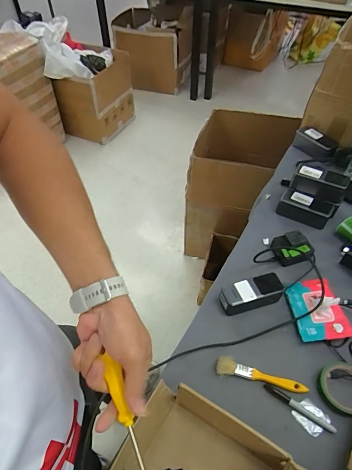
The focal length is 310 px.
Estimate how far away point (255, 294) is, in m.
0.656
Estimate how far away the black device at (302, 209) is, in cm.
81.0
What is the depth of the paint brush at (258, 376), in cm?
60.2
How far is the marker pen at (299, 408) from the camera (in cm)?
56.8
